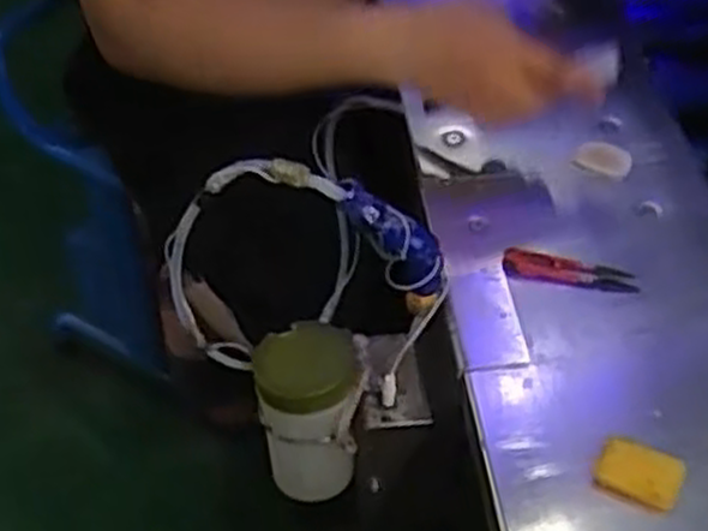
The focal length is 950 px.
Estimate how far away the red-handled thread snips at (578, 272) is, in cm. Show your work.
Edges: (501, 262), (635, 285)
Physical span ~ 10.3 cm
Apparent span = sqrt((635 - 501)**2 + (285 - 262)**2) = 136 px
Depth = focal length * physical span / apparent span = 950 * 10.3 / 136 = 71.9 cm
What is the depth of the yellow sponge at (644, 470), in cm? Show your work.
Edges: (596, 457), (680, 491)
Physical span ~ 5.7 cm
Apparent span = sqrt((680 - 596)**2 + (491 - 457)**2) = 91 px
Depth = focal length * physical span / apparent span = 950 * 5.7 / 91 = 59.5 cm
